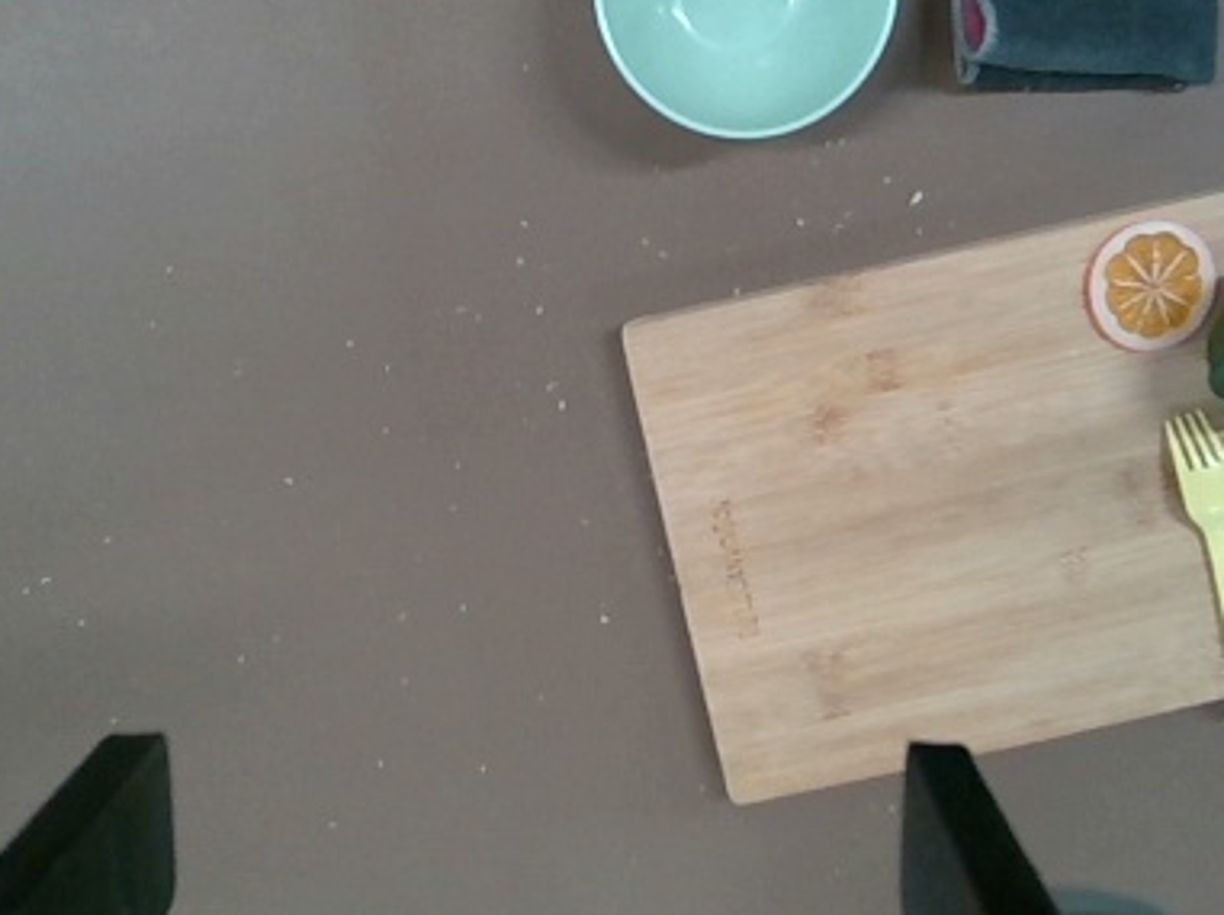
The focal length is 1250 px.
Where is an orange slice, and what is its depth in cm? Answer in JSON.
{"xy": [1154, 268], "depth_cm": 54.4}
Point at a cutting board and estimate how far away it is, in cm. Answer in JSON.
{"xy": [933, 540], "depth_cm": 56.8}
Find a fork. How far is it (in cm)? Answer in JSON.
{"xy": [1212, 489], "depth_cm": 55.4}
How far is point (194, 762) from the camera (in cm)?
59.8
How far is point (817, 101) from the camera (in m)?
0.505
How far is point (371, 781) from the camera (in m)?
0.600
